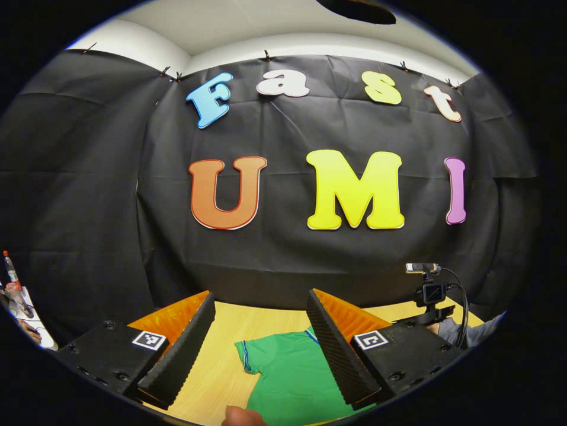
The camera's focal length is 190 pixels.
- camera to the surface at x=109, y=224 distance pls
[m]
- About 0.488 m.
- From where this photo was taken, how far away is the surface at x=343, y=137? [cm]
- About 63.0 cm.
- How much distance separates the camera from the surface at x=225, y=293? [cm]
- About 64.7 cm.
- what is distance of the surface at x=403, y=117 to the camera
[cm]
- About 57.1 cm.
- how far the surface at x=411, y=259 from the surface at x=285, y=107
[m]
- About 0.830 m.
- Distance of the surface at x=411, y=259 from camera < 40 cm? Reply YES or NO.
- NO.
